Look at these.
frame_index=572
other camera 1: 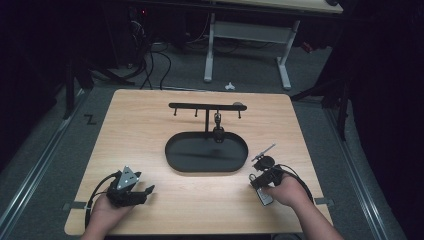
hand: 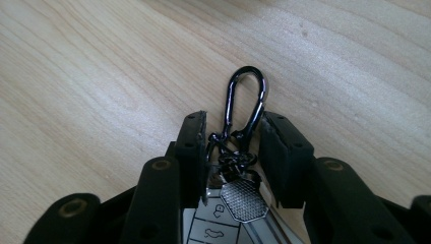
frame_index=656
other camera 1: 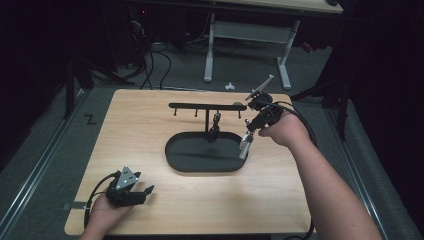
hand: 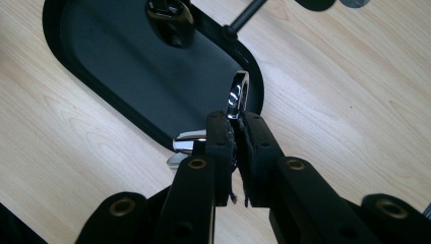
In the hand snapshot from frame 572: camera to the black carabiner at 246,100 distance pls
It's roughly 11.0 centimeters from the lens.
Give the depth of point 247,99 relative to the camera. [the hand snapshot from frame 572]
Roughly 11.0 centimeters.
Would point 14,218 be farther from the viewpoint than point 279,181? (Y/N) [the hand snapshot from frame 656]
Y
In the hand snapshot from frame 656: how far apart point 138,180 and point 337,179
25.7 centimeters
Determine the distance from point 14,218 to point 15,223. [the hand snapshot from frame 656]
Looks like 0.7 centimeters.
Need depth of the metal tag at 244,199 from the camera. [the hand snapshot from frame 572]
It's 8.5 centimeters away.
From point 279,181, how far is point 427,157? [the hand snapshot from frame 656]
Estimated: 33.7 centimeters.
